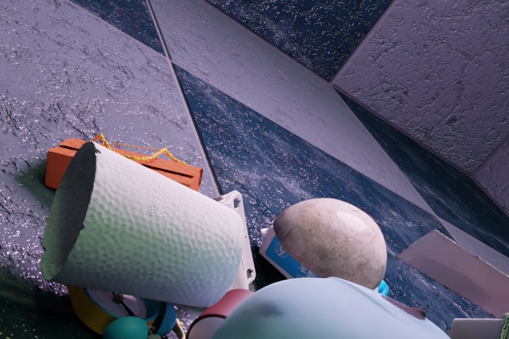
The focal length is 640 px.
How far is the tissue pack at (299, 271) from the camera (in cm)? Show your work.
Edges: (260, 231), (388, 294)
Actual span ≈ 21.9 cm
Apparent span = √((388 - 260)² + (294 - 231)²) = 143 px
Distance from the camera = focal length · actual span / apparent span = 640 · 21.9 / 143 = 98.0 cm
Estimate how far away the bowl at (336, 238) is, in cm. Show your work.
Edges: (272, 225), (386, 251)
Actual span ≈ 17.0 cm
Apparent span = √((386 - 272)² + (251 - 225)²) = 117 px
Distance from the camera = focal length · actual span / apparent span = 640 · 17.0 / 117 = 93.0 cm
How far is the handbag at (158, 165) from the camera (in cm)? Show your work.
Edges: (46, 168), (202, 169)
Actual span ≈ 19.4 cm
Apparent span = √((202 - 46)² + (169 - 168)²) = 156 px
Distance from the camera = focal length · actual span / apparent span = 640 · 19.4 / 156 = 79.6 cm
